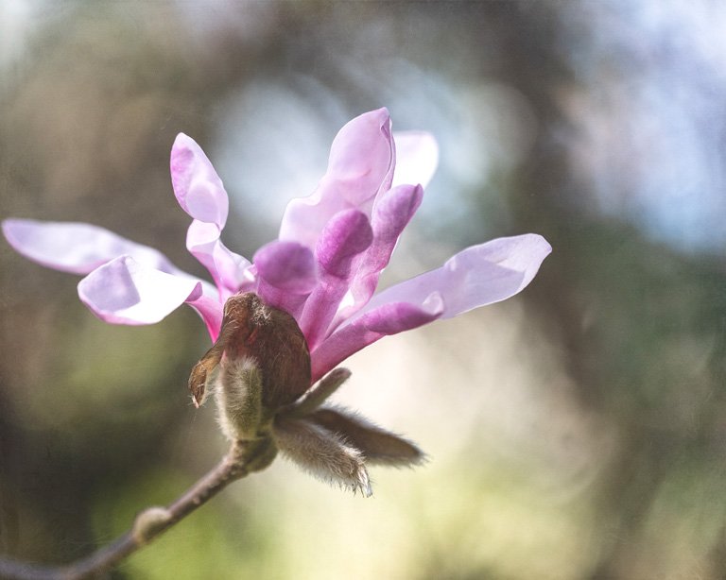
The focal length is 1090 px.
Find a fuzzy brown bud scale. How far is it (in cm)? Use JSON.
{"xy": [260, 349], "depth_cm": 19.4}
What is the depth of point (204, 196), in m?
0.193
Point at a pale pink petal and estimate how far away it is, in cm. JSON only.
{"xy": [475, 275], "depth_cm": 19.5}
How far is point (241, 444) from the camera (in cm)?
20.7
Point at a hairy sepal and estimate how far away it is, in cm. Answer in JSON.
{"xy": [369, 437], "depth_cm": 20.7}
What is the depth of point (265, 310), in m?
0.193
